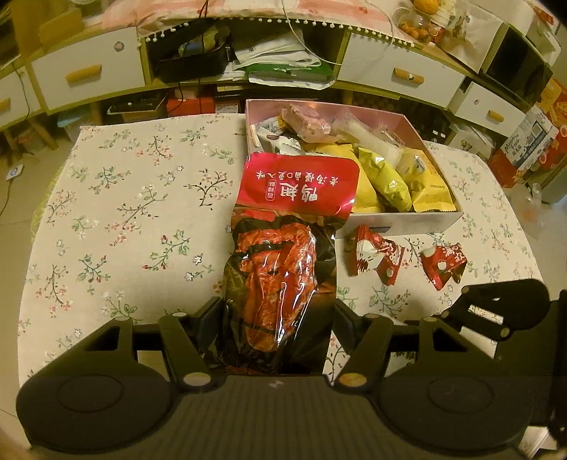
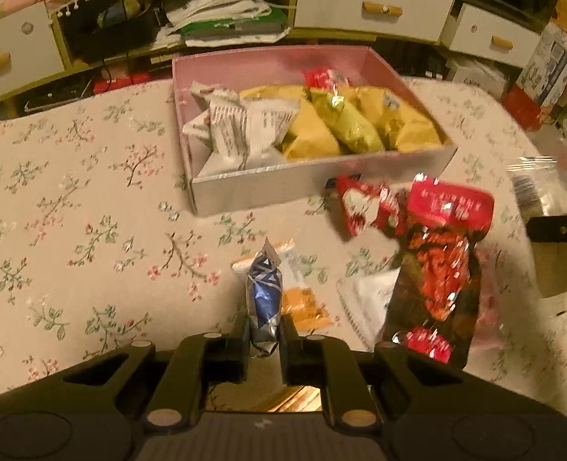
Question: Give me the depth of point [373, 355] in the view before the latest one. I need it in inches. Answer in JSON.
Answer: {"value_in": 2.7}

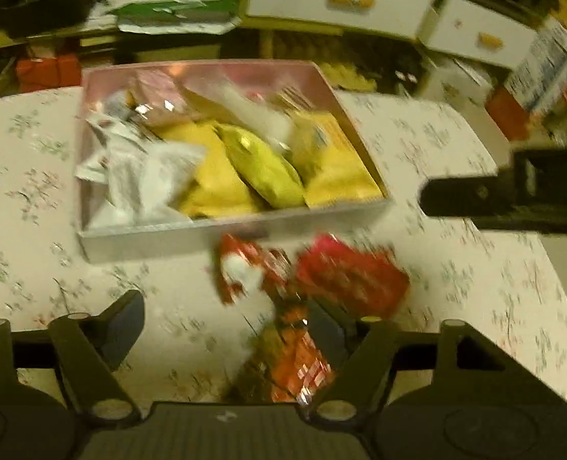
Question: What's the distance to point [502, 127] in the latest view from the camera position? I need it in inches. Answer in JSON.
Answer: {"value_in": 45.3}

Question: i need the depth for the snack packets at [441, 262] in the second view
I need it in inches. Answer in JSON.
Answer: {"value_in": 9.1}

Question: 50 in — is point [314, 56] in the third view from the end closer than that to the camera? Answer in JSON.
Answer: {"value": true}

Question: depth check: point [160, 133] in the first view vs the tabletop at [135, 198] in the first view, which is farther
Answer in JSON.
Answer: {"value": "point [160, 133] in the first view"}

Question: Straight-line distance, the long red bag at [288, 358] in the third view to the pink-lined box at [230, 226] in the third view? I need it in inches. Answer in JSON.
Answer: {"value_in": 3.9}

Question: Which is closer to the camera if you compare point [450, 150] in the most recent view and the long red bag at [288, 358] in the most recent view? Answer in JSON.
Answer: {"value": "long red bag at [288, 358] in the most recent view"}

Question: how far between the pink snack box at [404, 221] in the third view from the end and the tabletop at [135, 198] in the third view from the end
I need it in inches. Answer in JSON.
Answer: {"value_in": 11.6}

